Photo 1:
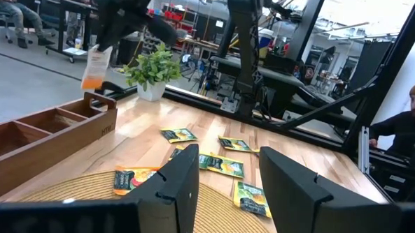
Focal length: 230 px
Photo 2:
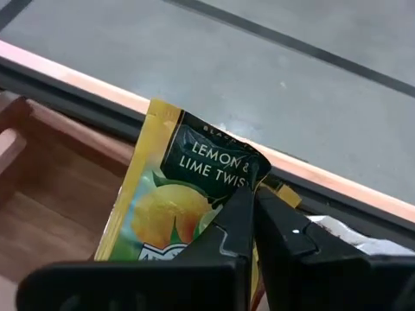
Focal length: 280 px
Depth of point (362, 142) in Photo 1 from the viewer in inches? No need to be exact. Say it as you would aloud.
twenty-seven inches
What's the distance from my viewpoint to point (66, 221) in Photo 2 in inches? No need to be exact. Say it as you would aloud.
eight inches
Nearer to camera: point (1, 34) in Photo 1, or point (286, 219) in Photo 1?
point (286, 219) in Photo 1
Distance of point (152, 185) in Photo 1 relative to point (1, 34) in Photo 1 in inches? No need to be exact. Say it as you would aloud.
one hundred ninety-four inches
